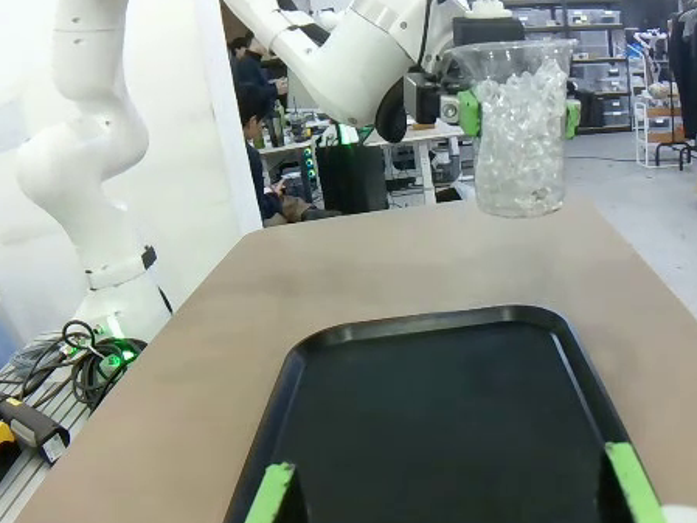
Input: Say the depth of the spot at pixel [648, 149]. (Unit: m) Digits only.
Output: 4.40
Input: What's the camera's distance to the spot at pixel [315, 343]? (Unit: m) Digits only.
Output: 0.53
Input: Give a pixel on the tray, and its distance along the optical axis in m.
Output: [440, 458], 0.35 meters
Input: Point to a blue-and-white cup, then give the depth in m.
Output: Not in the image.
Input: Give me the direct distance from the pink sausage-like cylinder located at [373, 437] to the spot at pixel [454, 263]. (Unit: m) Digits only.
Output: Not in view.
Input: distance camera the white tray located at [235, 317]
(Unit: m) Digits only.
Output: White tray not found.
